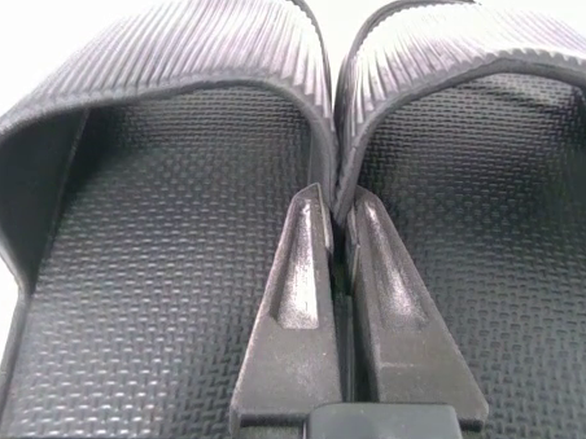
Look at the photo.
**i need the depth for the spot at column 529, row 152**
0.126 m from the camera.

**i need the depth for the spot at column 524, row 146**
0.126 m from the camera.

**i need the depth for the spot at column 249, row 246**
0.115 m from the camera.

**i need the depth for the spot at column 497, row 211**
0.119 m from the camera.

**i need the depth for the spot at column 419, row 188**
0.123 m from the camera.

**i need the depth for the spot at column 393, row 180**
0.125 m from the camera.

